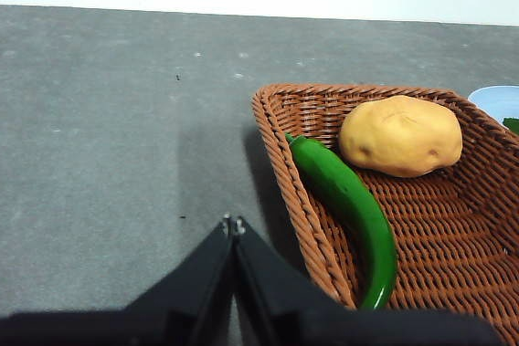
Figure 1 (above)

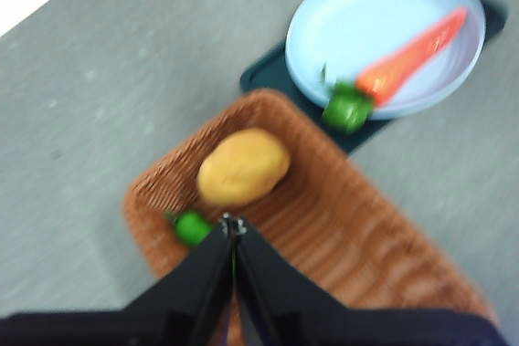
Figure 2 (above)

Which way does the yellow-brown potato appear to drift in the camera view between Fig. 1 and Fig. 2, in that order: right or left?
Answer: left
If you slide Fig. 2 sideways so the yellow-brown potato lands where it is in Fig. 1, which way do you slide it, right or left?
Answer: right
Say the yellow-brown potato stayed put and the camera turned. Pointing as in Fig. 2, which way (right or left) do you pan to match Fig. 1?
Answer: left
